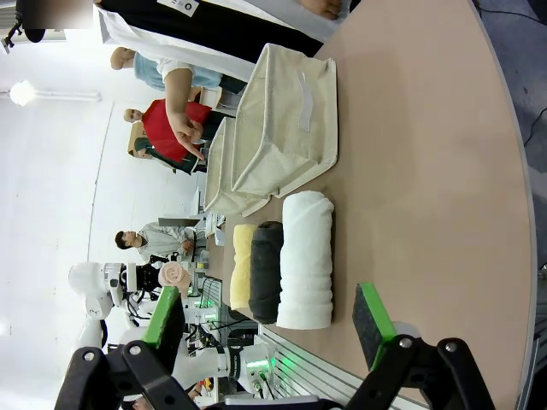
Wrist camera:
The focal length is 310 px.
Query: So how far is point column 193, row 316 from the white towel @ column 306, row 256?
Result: 201.8 cm.
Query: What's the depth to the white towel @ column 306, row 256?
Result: 44.5 cm.
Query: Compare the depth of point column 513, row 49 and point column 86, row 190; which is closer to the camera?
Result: Point column 513, row 49.
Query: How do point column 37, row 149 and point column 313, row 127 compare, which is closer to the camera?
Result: Point column 313, row 127.
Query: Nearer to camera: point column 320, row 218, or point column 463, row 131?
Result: Point column 463, row 131.
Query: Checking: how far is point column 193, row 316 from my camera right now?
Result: 220.8 cm.
